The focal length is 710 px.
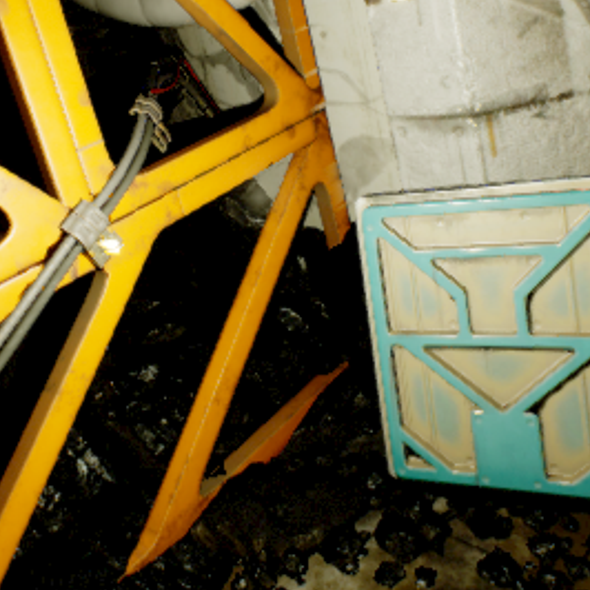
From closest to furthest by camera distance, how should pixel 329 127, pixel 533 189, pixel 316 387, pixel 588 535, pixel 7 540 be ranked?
pixel 7 540, pixel 533 189, pixel 588 535, pixel 329 127, pixel 316 387

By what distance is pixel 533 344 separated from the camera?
15.2ft

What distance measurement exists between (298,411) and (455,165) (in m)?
2.41

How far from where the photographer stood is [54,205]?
3.99 metres

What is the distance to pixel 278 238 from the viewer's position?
5.53 meters

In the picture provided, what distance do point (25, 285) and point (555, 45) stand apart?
3.46 m

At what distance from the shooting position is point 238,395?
20.4ft

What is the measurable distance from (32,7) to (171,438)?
3.47m

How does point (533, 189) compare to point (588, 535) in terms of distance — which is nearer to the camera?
point (533, 189)

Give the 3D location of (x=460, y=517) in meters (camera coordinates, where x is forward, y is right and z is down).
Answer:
(5.12, 1.04, 1.40)

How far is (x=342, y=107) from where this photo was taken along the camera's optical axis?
565cm

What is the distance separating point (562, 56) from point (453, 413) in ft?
7.82

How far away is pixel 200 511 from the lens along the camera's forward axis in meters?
5.34

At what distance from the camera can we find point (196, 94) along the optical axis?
5946mm

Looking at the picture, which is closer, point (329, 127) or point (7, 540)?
point (7, 540)

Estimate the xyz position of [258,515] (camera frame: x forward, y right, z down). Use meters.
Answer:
(5.26, -0.29, 1.48)

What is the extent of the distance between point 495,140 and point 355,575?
2.88m

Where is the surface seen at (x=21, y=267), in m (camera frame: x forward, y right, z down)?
(3.91, -1.56, -0.16)

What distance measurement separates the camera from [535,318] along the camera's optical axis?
4.66 m

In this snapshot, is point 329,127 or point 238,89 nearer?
point 329,127

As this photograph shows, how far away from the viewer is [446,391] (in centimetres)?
500

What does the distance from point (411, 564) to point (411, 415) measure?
888mm

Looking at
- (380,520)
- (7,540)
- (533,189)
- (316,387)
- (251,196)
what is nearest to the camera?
(7,540)
